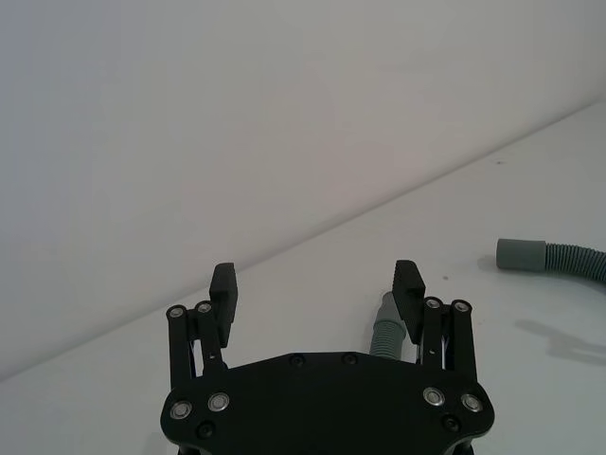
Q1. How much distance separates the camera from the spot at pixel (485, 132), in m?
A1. 0.549 meters

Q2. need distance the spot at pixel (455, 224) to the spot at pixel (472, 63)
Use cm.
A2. 24.5 centimeters

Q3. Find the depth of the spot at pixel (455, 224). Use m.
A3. 0.396 meters

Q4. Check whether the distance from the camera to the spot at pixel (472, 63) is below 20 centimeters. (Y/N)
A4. N

